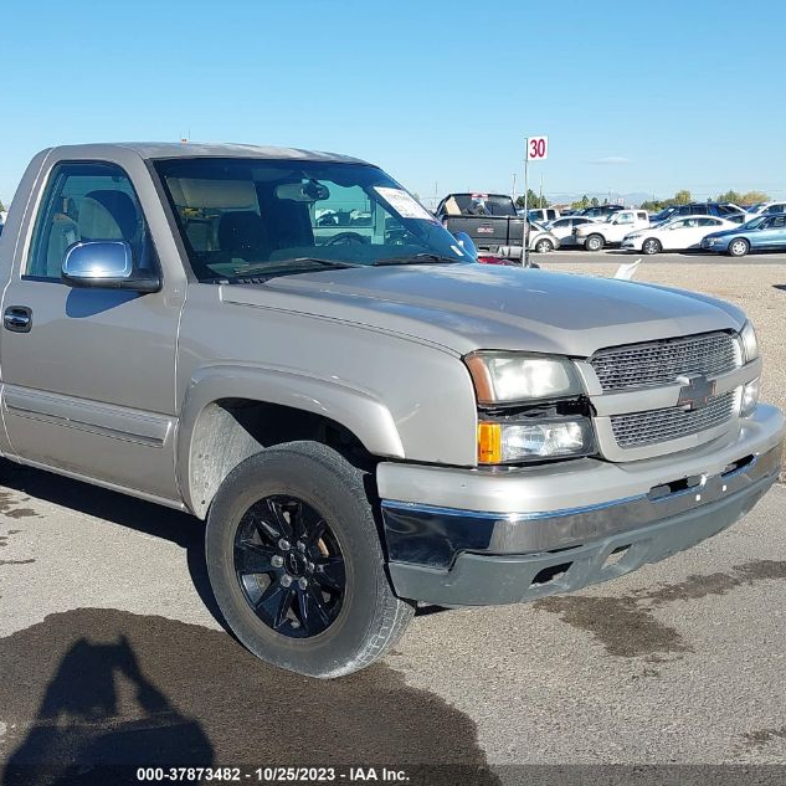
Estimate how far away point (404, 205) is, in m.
5.605
